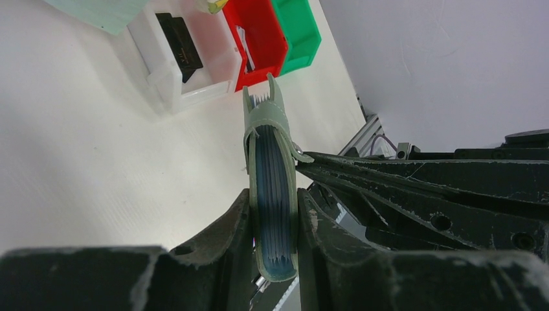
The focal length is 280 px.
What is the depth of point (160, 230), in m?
0.39
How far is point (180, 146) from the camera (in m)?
0.43
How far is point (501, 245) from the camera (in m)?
0.13
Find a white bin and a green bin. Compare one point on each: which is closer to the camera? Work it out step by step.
White bin: pixel (166, 79), depth ≈ 36.9 cm
Green bin: pixel (296, 19), depth ≈ 60.1 cm
Depths: 36.9 < 60.1
Closer to the camera: white bin
